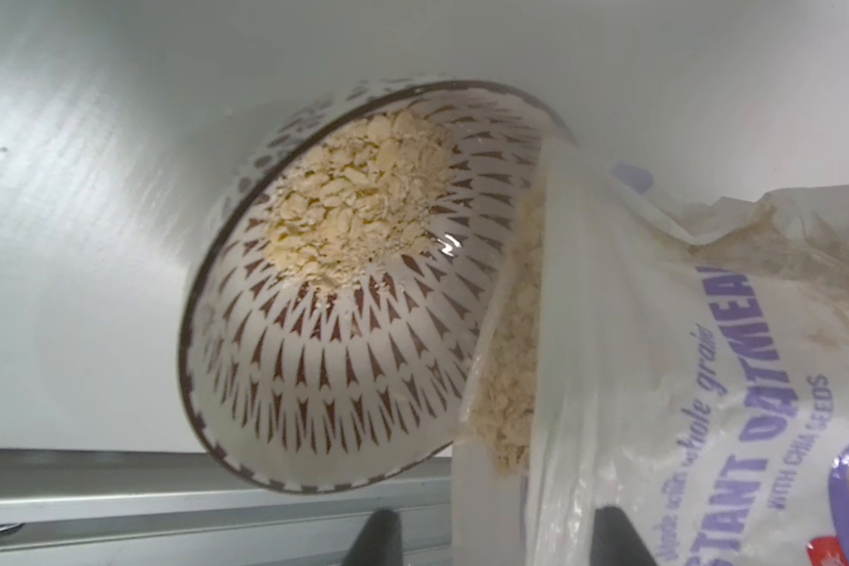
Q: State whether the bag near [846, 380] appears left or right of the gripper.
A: Right
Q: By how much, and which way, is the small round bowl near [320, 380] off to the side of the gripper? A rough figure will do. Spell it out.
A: Five centimetres to the left
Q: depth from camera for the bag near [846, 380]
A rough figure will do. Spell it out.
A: Twelve centimetres
